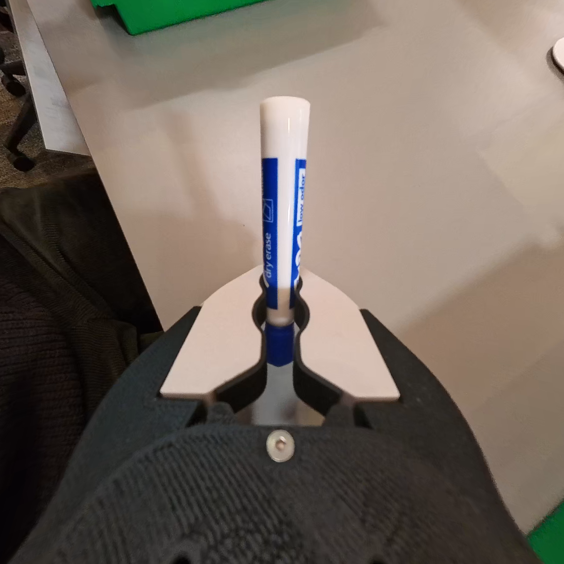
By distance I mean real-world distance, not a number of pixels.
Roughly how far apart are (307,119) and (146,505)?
11.3 centimetres

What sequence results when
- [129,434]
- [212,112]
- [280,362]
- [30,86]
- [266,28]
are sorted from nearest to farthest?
[129,434]
[280,362]
[212,112]
[266,28]
[30,86]

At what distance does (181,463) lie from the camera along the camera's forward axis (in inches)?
1.86

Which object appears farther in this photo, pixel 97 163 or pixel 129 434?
pixel 97 163

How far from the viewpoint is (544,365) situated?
0.177 metres

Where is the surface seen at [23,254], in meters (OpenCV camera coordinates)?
(-0.251, -0.027, 0.229)

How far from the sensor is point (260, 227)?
193 mm

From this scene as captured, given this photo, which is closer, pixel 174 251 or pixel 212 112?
pixel 174 251

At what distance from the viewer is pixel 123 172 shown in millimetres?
197

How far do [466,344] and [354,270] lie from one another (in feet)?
0.325

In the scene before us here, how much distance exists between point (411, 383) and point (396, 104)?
0.271 metres

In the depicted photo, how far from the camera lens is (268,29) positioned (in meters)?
0.247

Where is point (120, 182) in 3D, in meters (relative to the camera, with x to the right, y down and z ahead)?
(-0.133, -0.082, 0.195)

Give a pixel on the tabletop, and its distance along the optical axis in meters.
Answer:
(427, 183), 0.212 meters

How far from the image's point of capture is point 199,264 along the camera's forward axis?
18.2cm

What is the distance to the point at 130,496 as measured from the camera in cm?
4.3

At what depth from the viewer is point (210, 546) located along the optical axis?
38 millimetres

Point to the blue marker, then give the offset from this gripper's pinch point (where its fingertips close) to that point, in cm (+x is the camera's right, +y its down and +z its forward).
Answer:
(283,198), offset (0.1, -2.6, -5.3)

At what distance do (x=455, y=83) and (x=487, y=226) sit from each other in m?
0.161
